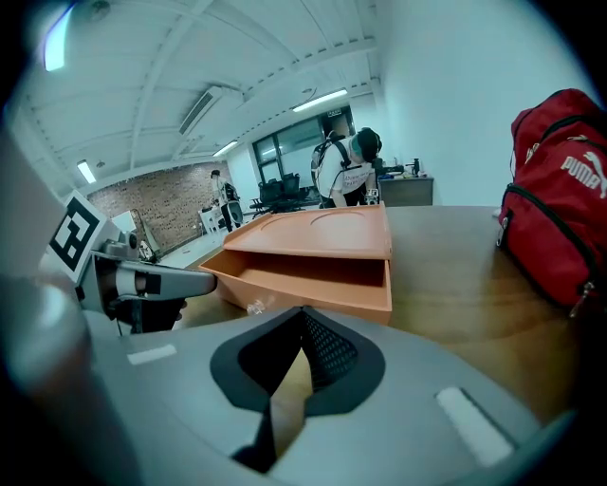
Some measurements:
Weighing the drawer at (x=323, y=289) against the point at (x=183, y=260) for camera distance, the nearer is the drawer at (x=323, y=289).
Seen from the camera, the point at (x=345, y=233) lies at a depth of 18 cm.
When the point at (x=191, y=240) and the point at (x=235, y=310) are compared by distance to the camera, the closer is the point at (x=235, y=310).
